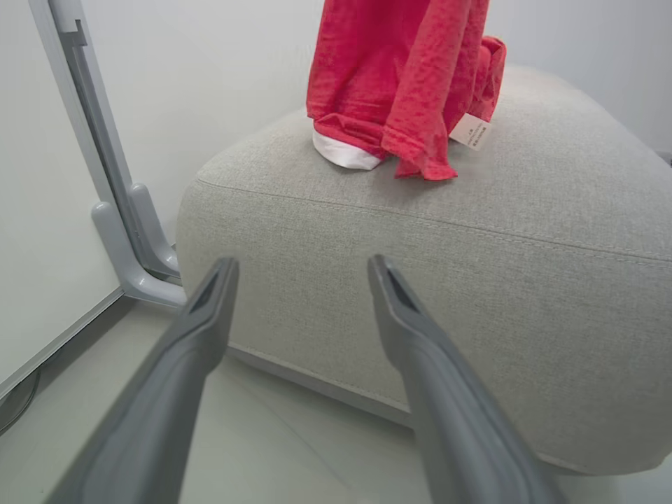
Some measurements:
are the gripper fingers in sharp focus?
No, they're blurry
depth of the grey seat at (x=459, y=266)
Roughly 0.285m.
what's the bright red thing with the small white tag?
It's a piece of red fabric, probably a garment.
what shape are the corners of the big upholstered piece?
Rounded, softly curved
